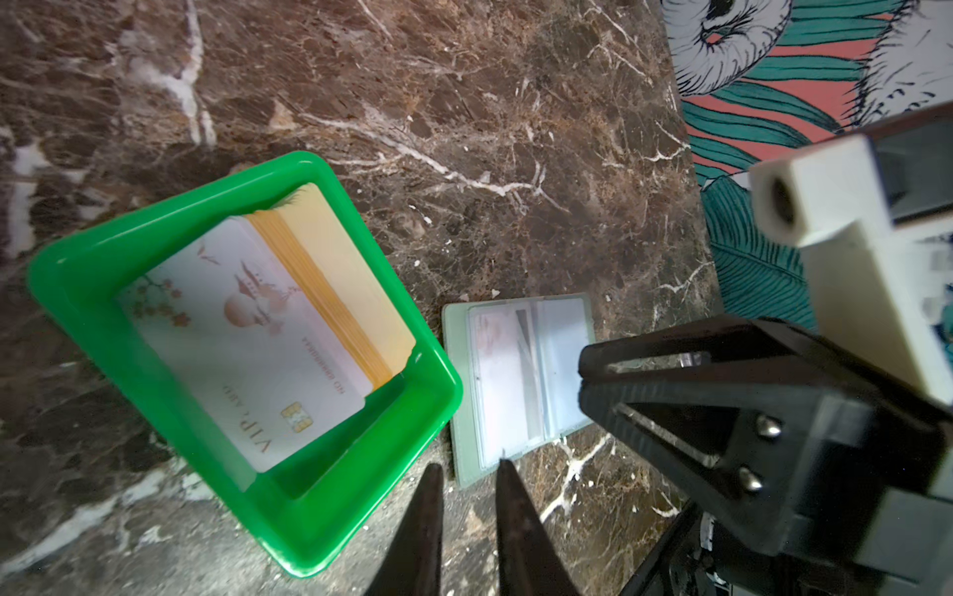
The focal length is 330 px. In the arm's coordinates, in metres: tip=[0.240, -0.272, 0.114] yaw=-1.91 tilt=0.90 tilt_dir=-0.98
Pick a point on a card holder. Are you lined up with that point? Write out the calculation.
Card holder: at (515, 371)
Spot straight below the gripper: (345, 428)
Error right in the image ≈ 0.113 m
Error up in the image ≈ 0.025 m
Image right, in the arm's axes = (cos(yaw), sin(yaw)) = (cos(-1.91), sin(-1.91)) = (-0.333, -0.943)
Image up, in the arm's axes = (-sin(yaw), cos(yaw)) = (0.943, -0.333)
Move = error right × image right + error up × image up = 0.113 × (-0.333, -0.943) + 0.025 × (0.943, -0.333) = (-0.014, -0.115) m
Goal = tip + move = (0.240, -0.272) + (-0.014, -0.115) = (0.226, -0.387) m
Length of the move = √((-0.014)² + (-0.115)²) = 0.116 m
Lined up (within 0.02 m)? 0.116 ≥ 0.02, so no
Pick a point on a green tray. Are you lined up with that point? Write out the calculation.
Green tray: at (361, 515)
Spot straight below the gripper: (345, 428)
Error right in the image ≈ -0.004 m
Error up in the image ≈ -0.026 m
Image right, in the arm's axes = (cos(yaw), sin(yaw)) = (cos(-1.91), sin(-1.91)) = (-0.333, -0.943)
Image up, in the arm's axes = (-sin(yaw), cos(yaw)) = (0.943, -0.333)
Move = error right × image right + error up × image up = -0.004 × (-0.333, -0.943) + (-0.026) × (0.943, -0.333) = (-0.023, 0.012) m
Goal = tip + move = (0.240, -0.272) + (-0.023, 0.012) = (0.217, -0.260) m
Length of the move = √((-0.023)² + 0.012²) = 0.026 m
Lined up (within 0.02 m)? 0.026 ≥ 0.02, so no
